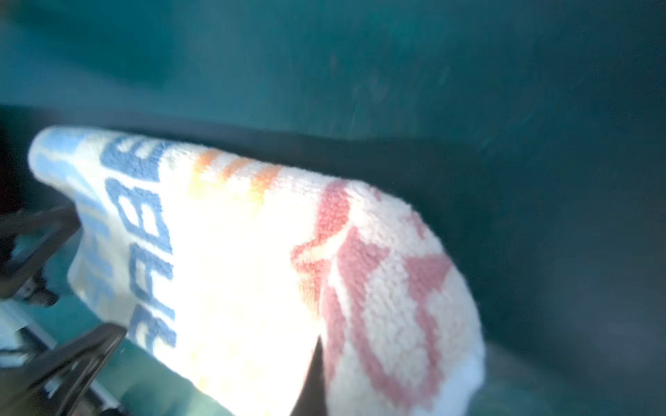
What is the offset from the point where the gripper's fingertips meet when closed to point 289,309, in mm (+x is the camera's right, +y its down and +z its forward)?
(-17, -6, 0)

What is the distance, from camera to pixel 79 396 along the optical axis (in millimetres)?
117

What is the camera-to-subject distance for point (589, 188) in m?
0.064

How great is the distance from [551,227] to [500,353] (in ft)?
0.154

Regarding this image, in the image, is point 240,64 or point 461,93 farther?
point 240,64

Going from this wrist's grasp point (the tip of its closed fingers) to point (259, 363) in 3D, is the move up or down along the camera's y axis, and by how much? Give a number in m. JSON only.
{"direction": "down", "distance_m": 0.028}

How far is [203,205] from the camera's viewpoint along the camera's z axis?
102 mm

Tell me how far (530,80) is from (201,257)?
0.464 feet

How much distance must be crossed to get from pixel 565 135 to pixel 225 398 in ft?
0.604

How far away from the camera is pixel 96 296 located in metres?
0.166

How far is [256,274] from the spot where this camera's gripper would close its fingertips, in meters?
0.037

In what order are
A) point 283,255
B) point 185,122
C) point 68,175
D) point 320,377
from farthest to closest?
point 68,175, point 185,122, point 283,255, point 320,377

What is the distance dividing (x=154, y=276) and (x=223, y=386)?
0.070 meters

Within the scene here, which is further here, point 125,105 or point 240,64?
point 125,105

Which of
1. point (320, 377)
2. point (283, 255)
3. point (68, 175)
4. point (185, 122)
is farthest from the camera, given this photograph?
point (68, 175)

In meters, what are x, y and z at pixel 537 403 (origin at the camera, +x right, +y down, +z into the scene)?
(0.072, 0.070, 0.082)

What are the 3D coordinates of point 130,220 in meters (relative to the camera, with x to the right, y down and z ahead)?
(-0.114, 0.015, 0.130)

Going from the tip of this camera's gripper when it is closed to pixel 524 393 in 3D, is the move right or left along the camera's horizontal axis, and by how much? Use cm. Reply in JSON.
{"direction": "right", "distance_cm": 6.9}

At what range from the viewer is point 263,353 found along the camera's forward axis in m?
0.110

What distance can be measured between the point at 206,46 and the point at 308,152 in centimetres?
6.5

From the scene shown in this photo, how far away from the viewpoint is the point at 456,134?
0.074m

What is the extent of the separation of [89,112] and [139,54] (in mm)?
68

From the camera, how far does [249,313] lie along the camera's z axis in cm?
10.9

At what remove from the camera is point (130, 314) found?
154mm

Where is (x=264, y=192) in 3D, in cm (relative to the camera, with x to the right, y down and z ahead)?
(-2.6, 0.0, 8.7)
